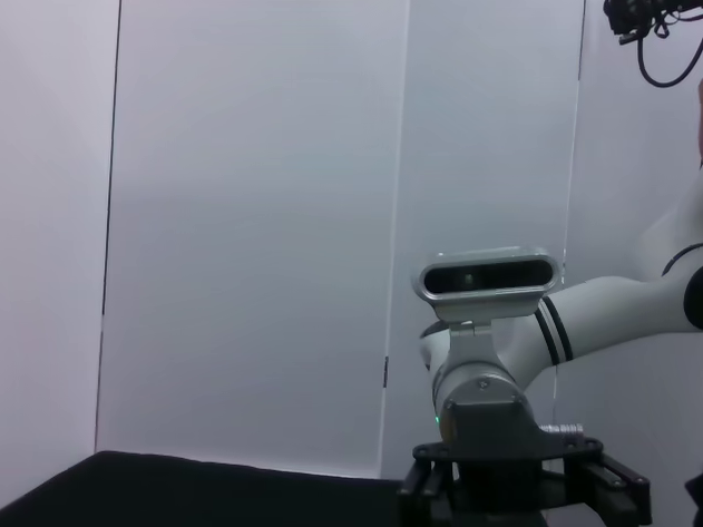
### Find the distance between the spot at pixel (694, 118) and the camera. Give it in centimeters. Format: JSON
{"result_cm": 136.3}

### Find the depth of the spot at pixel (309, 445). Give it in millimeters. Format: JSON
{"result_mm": 905}

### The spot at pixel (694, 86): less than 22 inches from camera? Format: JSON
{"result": false}

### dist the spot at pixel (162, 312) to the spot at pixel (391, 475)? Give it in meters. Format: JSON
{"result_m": 0.374}

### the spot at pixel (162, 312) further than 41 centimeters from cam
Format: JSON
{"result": true}

